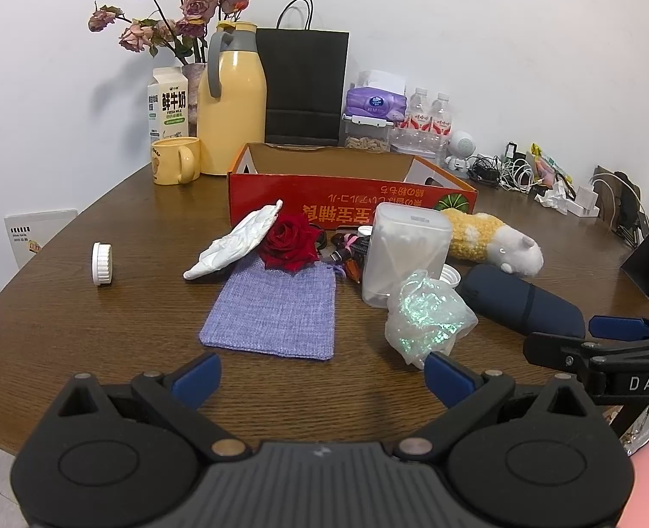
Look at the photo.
Operator: Which sits in front relative to the camera, the spot at column 458, row 371 or the spot at column 213, row 339?
Robot: the spot at column 458, row 371
Operator: For this image, determine the depth of the spot at column 318, row 383. A rough figure will do.
Robot: 20 centimeters
Operator: Where along the depth axis is the spot at column 324, row 232, counting from the camera? A rough figure will do.
Robot: 35 centimeters
Operator: Please identify which of the spot at column 249, row 419 and the spot at column 101, row 295 is nearest the camera.
Robot: the spot at column 249, row 419
Operator: Can you estimate how far the spot at column 324, row 232 is from the spot at column 213, row 339? A rough figure will do.
Robot: 18 centimeters
Operator: Now find how far the spot at column 458, row 371 is from the spot at column 249, row 419. A rough figure will do.
Robot: 12 centimeters
